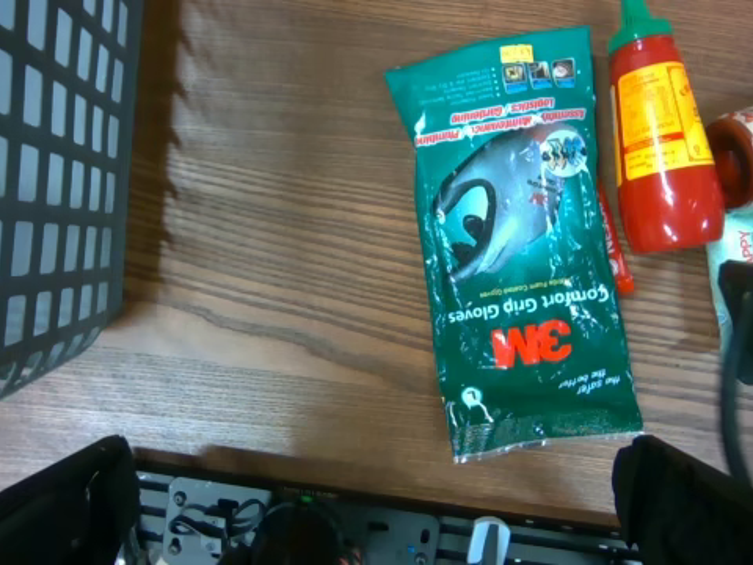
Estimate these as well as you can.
Question: Horizontal and vertical move so the jaws point at the green lid at (x=639, y=25)?
Options: 17.0 centimetres right; 7.8 centimetres up | 17.0 centimetres right; 7.8 centimetres down | 17.0 centimetres left; 7.8 centimetres down | 17.0 centimetres left; 7.8 centimetres up
Answer: 17.0 centimetres right; 7.8 centimetres up

Question: How far forward of the tool tip is the bottle at (x=667, y=174), along the tool axis?
Options: 12.6 centimetres | 48.8 centimetres | 24.8 centimetres
Answer: 24.8 centimetres

Question: Align with the bottle at (x=667, y=174): left or right?
Options: left | right
Answer: right

Question: Tell me the along-axis distance from the gripper's tips to the green lid at (x=639, y=25).
Options: 17.3 centimetres | 30.6 centimetres | 9.7 centimetres | 5.5 centimetres
Answer: 30.6 centimetres

